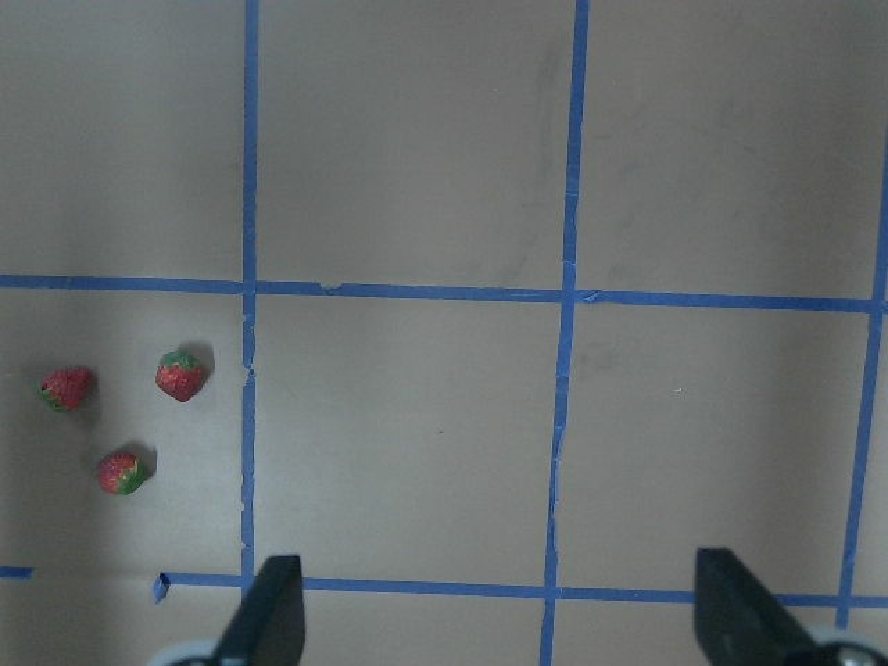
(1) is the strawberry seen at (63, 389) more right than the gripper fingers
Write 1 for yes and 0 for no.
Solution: 0
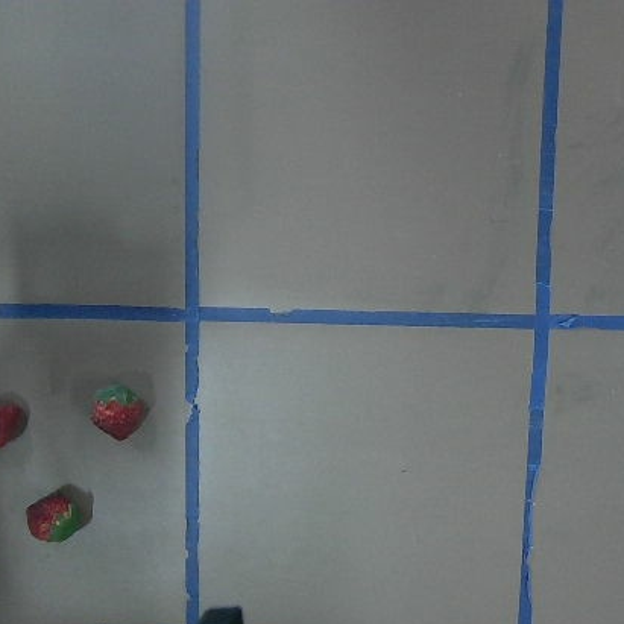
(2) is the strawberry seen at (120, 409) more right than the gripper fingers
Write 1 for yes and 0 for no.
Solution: 0
